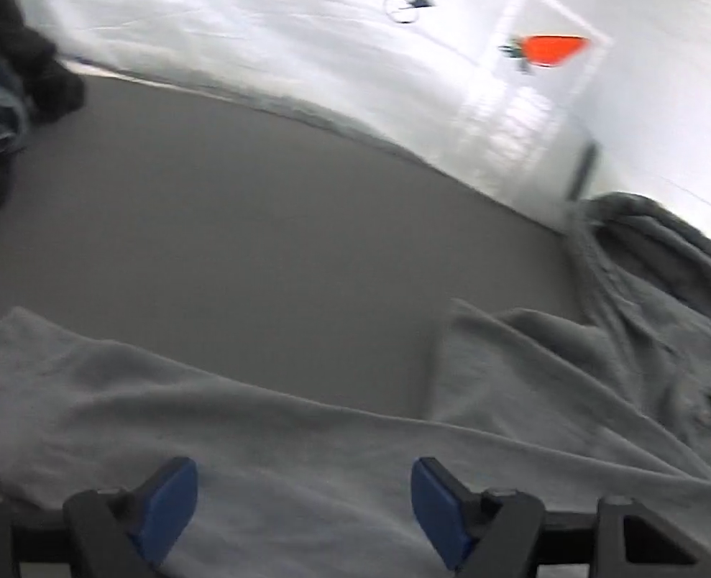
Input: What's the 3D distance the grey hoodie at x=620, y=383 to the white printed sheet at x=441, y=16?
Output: 33.1 cm.
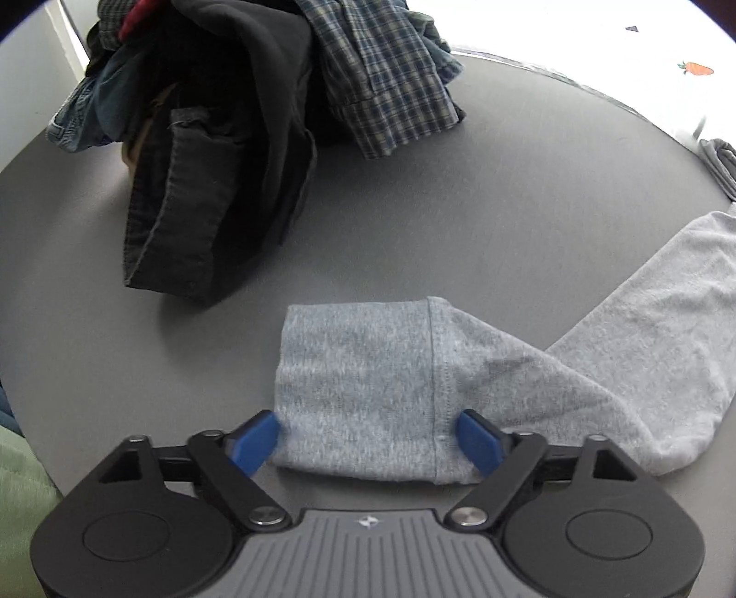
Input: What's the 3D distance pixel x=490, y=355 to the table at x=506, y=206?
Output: 14.2 cm.
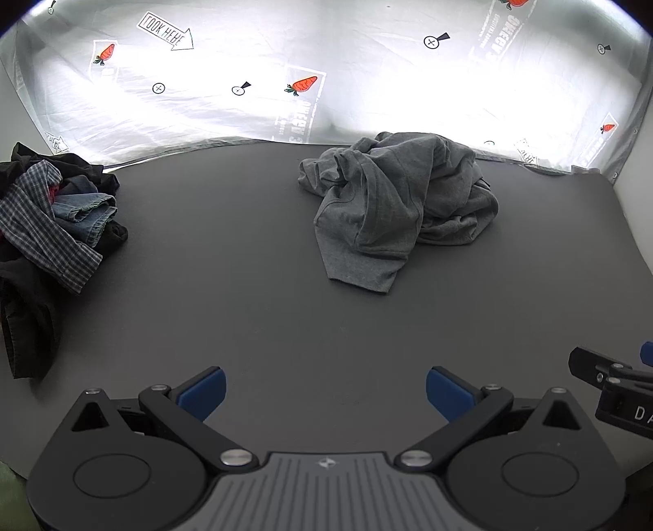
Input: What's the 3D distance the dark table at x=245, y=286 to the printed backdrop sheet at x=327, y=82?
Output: 44.6 cm.
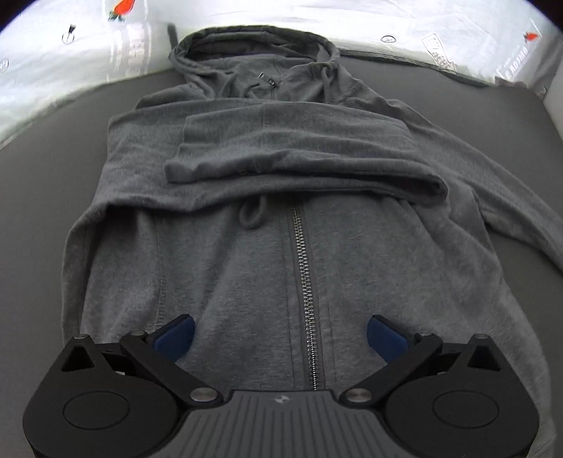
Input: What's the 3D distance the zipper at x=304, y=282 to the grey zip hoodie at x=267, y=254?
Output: 2.9 cm.
